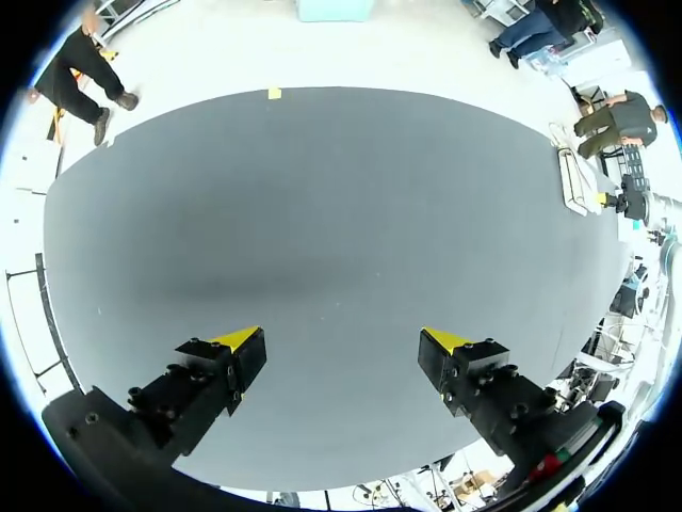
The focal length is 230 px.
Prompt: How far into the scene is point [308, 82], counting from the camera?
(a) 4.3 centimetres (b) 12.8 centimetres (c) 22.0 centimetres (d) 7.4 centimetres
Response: (c) 22.0 centimetres

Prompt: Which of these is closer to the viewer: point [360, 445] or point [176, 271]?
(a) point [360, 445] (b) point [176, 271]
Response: (b) point [176, 271]

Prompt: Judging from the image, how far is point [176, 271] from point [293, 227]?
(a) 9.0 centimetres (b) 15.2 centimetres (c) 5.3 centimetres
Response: (b) 15.2 centimetres

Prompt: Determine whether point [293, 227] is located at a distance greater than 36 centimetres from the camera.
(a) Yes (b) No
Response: (b) No

